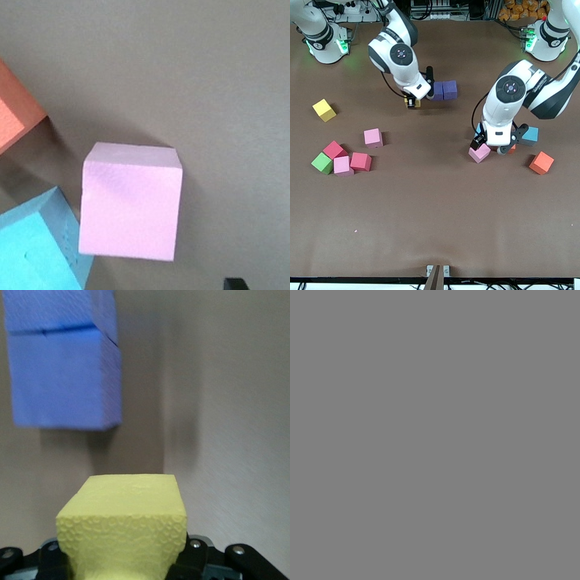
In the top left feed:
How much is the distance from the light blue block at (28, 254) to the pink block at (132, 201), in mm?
77 mm
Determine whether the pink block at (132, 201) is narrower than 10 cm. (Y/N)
Y
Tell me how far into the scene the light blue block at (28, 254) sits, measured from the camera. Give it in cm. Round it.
25 cm
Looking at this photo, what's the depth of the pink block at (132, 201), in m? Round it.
0.24 m
